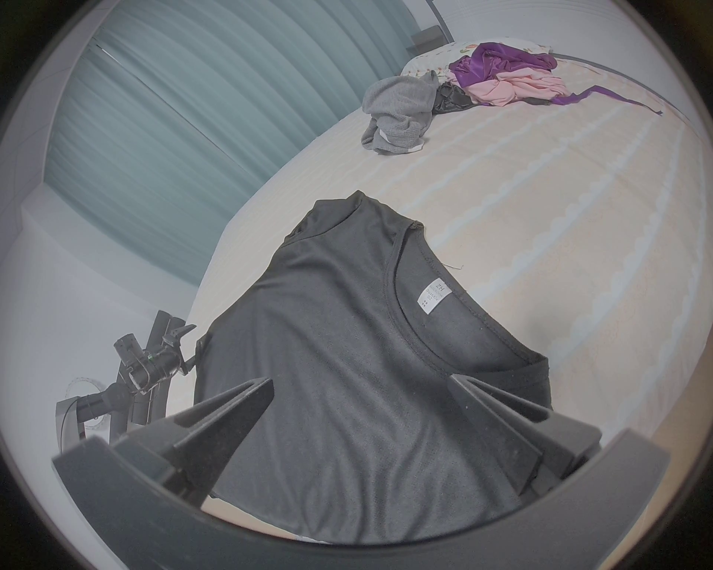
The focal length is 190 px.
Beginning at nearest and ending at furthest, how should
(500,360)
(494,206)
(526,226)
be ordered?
1. (500,360)
2. (526,226)
3. (494,206)

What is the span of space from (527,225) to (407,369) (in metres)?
0.18

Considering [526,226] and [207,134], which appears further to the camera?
[207,134]

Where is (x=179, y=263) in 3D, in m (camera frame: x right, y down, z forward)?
(-2.013, -0.254, 1.704)

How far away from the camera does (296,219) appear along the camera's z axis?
428 mm

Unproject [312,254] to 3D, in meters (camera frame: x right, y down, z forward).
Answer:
(-0.067, -0.049, 0.295)

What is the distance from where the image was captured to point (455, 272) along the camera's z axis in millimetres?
169

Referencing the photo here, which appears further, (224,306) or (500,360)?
(224,306)

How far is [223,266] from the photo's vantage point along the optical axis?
0.67 meters

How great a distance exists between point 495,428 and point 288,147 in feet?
5.49

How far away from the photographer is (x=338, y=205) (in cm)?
32.4

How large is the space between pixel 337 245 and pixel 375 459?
10.07 inches

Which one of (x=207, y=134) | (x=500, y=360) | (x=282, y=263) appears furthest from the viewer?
(x=207, y=134)

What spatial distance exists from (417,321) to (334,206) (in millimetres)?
254

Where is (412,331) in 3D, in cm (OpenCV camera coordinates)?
(5.0, 4.1, 16.4)

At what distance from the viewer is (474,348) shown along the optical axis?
0.427 feet

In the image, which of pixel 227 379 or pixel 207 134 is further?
pixel 207 134

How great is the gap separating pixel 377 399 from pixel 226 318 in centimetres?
41.5

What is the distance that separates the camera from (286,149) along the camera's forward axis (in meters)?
1.21

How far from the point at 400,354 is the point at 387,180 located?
0.28 metres

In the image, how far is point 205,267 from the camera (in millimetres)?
1855

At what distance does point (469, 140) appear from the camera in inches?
9.42

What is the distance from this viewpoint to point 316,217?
0.36m
